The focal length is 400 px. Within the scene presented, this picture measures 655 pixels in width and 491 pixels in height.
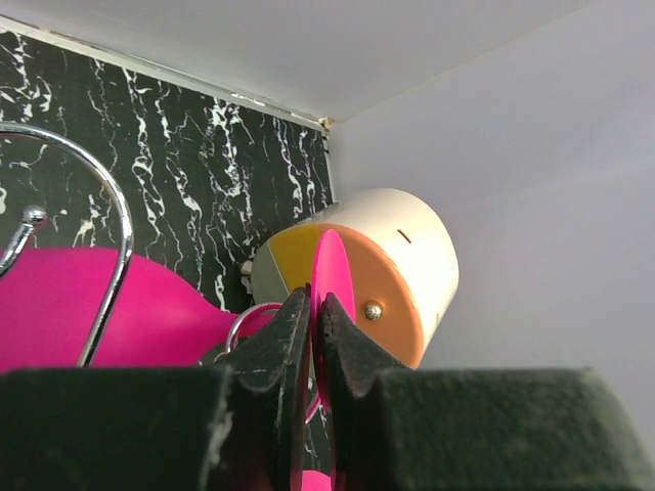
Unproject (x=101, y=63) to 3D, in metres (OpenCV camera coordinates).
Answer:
(-0.266, -0.225, 0.483)

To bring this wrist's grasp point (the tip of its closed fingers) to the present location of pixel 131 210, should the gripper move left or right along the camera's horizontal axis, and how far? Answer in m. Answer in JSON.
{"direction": "left", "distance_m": 0.223}

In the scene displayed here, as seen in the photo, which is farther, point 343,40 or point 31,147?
point 343,40

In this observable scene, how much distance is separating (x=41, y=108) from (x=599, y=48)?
2.313 ft

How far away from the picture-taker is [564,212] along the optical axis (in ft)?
1.860

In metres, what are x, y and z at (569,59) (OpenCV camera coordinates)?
(0.359, -0.271, 0.569)

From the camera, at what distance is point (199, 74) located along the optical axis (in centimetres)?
59.4

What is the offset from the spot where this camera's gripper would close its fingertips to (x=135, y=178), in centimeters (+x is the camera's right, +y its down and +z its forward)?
(-22.3, -10.4, 33.7)

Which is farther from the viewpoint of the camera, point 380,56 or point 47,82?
point 380,56

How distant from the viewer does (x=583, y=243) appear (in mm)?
549

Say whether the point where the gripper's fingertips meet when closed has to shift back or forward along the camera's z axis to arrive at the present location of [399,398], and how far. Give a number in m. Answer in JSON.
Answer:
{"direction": "back", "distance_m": 0.117}

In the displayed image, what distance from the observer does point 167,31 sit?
0.504 metres

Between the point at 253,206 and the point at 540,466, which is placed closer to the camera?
the point at 540,466

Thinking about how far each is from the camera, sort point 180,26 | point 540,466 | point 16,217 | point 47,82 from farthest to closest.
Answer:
point 180,26, point 47,82, point 16,217, point 540,466

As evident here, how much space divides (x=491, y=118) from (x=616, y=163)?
191 millimetres

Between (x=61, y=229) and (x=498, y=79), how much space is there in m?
0.649

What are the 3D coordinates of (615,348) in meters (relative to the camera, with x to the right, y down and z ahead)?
(0.392, 0.133, 0.525)

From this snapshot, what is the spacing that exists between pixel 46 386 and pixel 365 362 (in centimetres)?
6.0

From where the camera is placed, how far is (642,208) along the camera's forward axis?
1.664 ft

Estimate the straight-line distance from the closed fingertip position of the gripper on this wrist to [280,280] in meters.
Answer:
0.368

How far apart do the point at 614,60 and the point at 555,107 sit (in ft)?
0.278

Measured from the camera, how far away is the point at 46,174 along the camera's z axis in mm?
413

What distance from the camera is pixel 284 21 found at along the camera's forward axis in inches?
20.87

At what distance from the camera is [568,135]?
56.6 centimetres

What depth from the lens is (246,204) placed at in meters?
0.616

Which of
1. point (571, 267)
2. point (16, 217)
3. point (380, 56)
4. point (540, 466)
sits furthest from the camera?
point (380, 56)

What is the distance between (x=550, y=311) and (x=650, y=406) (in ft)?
0.516
